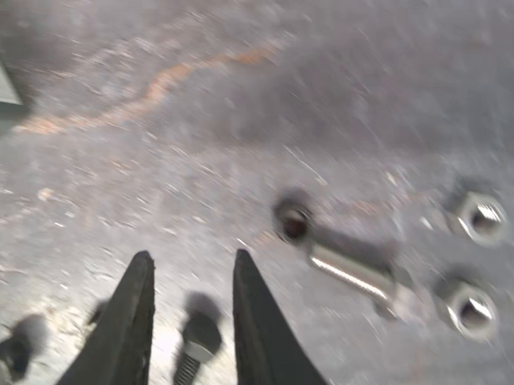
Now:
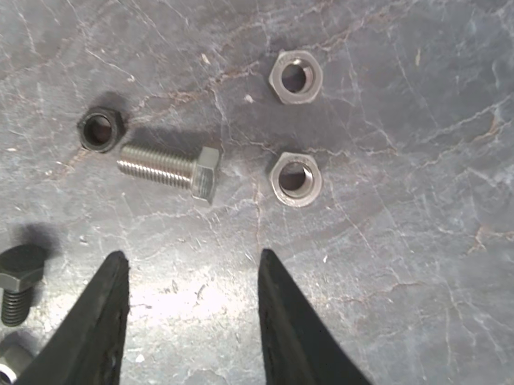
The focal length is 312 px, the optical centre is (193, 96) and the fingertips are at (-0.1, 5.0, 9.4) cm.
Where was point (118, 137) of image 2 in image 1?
[310, 234]
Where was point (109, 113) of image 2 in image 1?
[306, 212]
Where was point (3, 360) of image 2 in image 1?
out of view
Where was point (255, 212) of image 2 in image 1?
[418, 329]
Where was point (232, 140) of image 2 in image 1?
[405, 256]
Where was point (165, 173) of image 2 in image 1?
[357, 280]
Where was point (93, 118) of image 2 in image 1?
[291, 212]
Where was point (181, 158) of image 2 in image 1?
[376, 271]
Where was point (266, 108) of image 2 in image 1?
[438, 234]
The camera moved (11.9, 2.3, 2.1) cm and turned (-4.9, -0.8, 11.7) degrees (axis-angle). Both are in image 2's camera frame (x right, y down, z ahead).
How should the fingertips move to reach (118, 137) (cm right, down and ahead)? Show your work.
Same point in image 1: (310, 234)
Lens distortion: small
Corrected for the turn = (310, 234) rotated by (4.9, 0.8, -11.7) degrees = (334, 178)
Shift in x = 334 − 118 = 216 px
Pixels from centre = 334 − 193 = 141 px
Depth = (focal length × move right − pixels from centre × move ahead) ÷ shift = (312 × 11.9 − 141 × 2.1) ÷ 216 = (3712.8 − 296.1) ÷ 216 = 3416.7 ÷ 216 = 15.8 cm
Right of the camera = (x − centre x) × depth ÷ focal length = (118 − 193) × 15.8 ÷ 312 = -3.8 cm
Down from the camera = (y − centre y) × depth ÷ focal length = (137 − 96) × 15.8 ÷ 312 = 2.1 cm
Offset = (right, down, depth) − fingertips = (-3.8, 2.1, 15.8) − (-0.1, 5.0, 9.4) = (-3.7, -2.9, 6.4) cm
Would the fingertips close on that exact spot? no
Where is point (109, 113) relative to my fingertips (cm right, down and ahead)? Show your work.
Same point in image 1: (306, 212)
Lens distortion: small
Corrected for the turn = (306, 212) rotated by (4.9, 0.8, -11.7) degrees = (326, 158)
Shift in x = 326 − 109 = 217 px
Pixels from centre = 326 − 193 = 133 px
Depth = (focal length × move right − pixels from centre × move ahead) ÷ shift = (312 × 11.9 − 133 × 2.1) ÷ 217 = (3712.8 − 279.3) ÷ 217 = 3433.5 ÷ 217 = 15.8 cm
Right of the camera = (x − centre x) × depth ÷ focal length = (109 − 193) × 15.8 ÷ 312 = -4.3 cm
Down from the camera = (y − centre y) × depth ÷ focal length = (113 − 96) × 15.8 ÷ 312 = 0.9 cm
Offset = (right, down, depth) − fingertips = (-4.3, 0.9, 15.8) − (-0.1, 5.0, 9.4) = (-4.2, -4.1, 6.4) cm
Would the fingertips close on that exact spot? no
